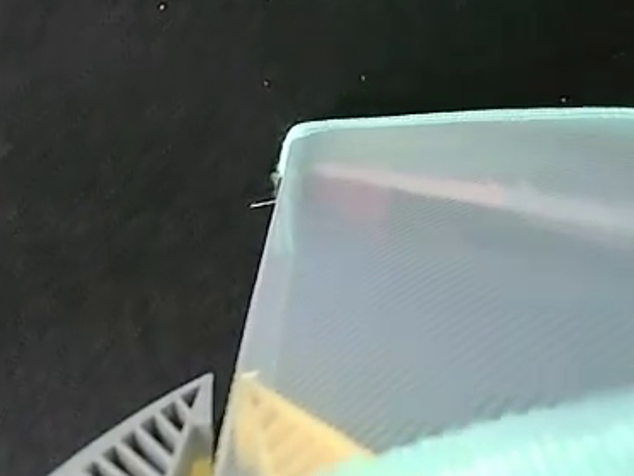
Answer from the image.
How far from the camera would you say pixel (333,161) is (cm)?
23.0 cm
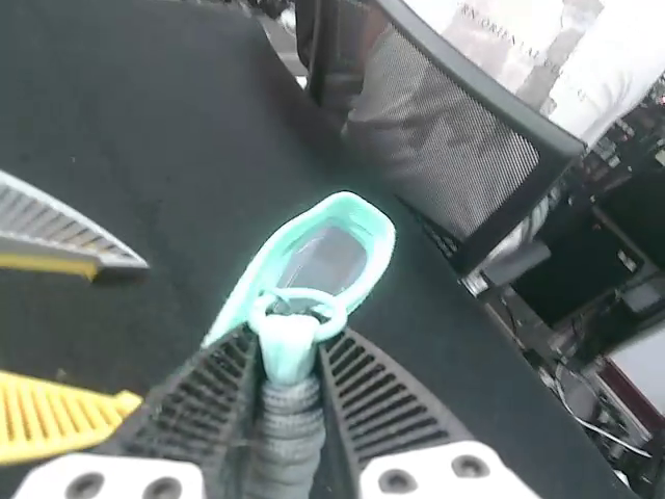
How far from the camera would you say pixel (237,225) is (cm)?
45.7 cm
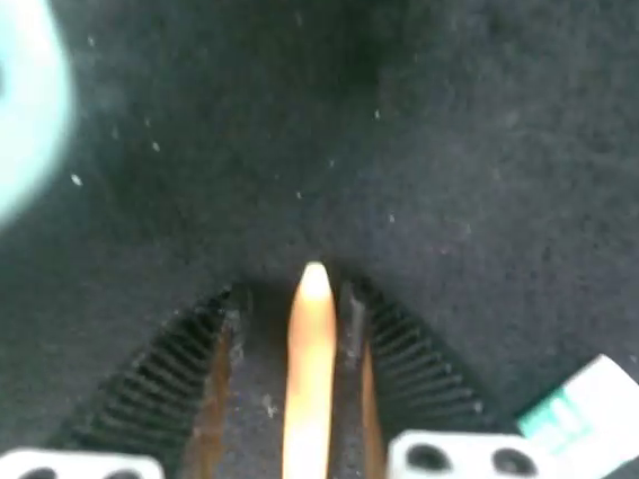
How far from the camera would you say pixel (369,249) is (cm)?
11.8 cm
